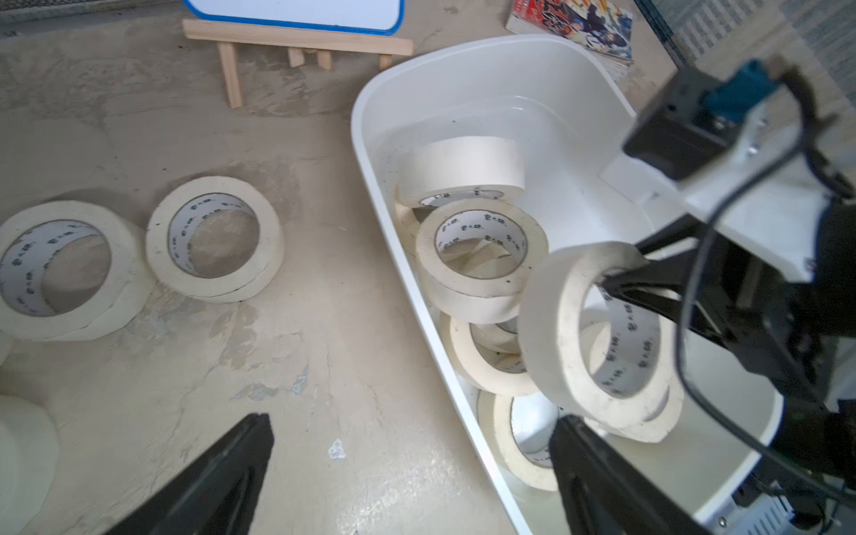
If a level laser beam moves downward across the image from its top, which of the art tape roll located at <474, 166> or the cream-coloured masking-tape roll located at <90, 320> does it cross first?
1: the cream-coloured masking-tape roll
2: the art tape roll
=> 2
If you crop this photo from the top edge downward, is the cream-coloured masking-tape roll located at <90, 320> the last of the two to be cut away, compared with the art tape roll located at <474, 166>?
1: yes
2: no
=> 1
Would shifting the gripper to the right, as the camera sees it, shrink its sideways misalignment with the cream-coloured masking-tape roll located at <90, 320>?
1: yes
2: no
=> 2
